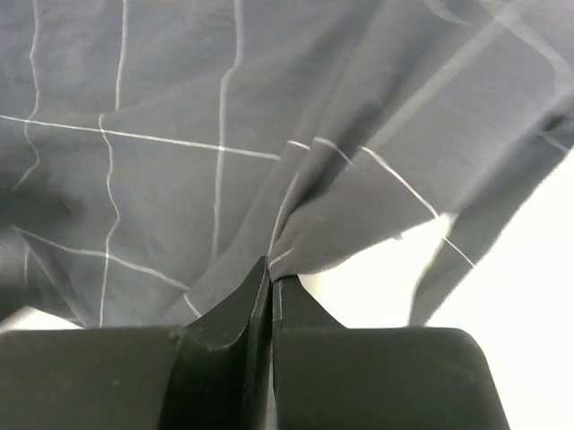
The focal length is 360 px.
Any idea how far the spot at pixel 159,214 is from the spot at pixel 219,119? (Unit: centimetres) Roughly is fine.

Approximately 8 centimetres

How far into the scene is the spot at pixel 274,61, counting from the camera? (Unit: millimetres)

Approximately 207 millimetres

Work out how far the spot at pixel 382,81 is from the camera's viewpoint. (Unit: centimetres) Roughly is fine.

Approximately 17 centimetres

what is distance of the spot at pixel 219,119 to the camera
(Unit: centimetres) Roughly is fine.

Approximately 23 centimetres

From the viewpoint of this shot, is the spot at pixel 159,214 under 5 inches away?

No

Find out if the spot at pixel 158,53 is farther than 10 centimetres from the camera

Yes

